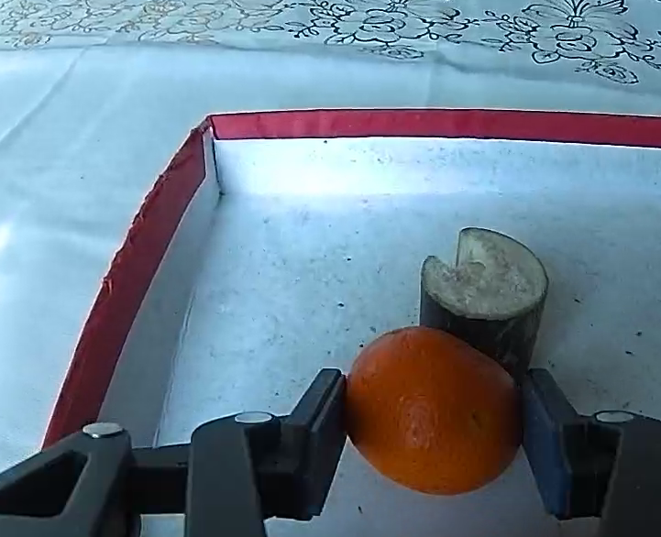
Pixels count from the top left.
The nearer to the camera, of the dark cut stub seen at 485,299 and point 260,334, is the dark cut stub seen at 485,299.
The straight-line distance between the dark cut stub seen at 485,299 and the red-rimmed tray seen at 125,270 is 3.9in.
The z-distance from the camera to the red-rimmed tray seen at 125,270 is 7.4in.
Of the pair point 616,213 and point 489,310, the one farther out is point 616,213.
Seen from the camera, point 362,4 lies at a depth of 16.9in.
The vector from point 605,236 to point 413,253 has a length of 2.8in.
